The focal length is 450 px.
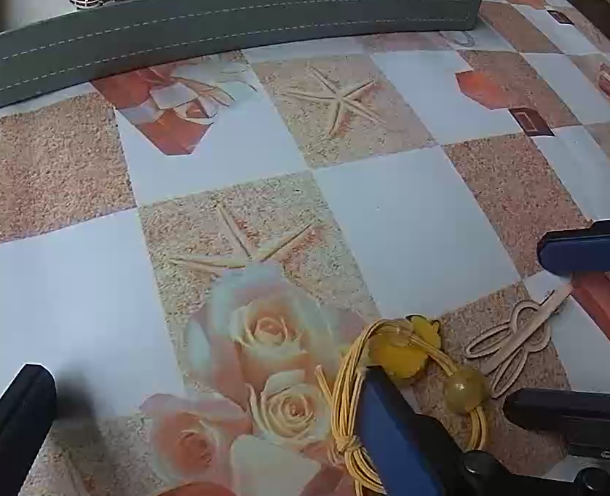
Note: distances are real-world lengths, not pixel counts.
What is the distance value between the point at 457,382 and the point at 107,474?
10.2cm

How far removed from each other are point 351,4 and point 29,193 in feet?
0.56

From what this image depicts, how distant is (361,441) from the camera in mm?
110

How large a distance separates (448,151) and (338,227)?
0.07 m

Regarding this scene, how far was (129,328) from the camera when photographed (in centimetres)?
12.0

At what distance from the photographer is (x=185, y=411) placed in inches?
4.39

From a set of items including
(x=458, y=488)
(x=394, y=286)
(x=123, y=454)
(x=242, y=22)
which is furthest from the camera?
(x=242, y=22)

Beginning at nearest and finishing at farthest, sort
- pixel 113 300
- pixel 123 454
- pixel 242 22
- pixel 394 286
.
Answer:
pixel 123 454 < pixel 113 300 < pixel 394 286 < pixel 242 22

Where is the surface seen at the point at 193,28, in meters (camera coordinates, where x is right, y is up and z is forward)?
(-0.044, 0.095, 0.173)

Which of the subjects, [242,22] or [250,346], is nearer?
[250,346]

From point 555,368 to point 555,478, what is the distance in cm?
3.9

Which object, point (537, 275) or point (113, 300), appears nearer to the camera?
point (113, 300)

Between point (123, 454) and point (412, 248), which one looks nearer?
point (123, 454)

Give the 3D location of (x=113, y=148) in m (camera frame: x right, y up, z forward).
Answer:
(-0.069, 0.038, 0.152)

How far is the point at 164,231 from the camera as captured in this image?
0.454 feet

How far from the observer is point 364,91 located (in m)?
0.20

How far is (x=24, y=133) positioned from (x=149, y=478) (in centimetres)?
13.8

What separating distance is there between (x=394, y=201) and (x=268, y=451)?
0.10 metres

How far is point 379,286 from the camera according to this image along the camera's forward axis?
14.4cm

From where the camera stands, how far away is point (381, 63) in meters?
0.21

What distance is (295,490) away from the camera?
107 millimetres

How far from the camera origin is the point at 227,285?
0.437 ft

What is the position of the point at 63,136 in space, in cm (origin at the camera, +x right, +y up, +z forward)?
(-9.1, 4.4, 15.2)
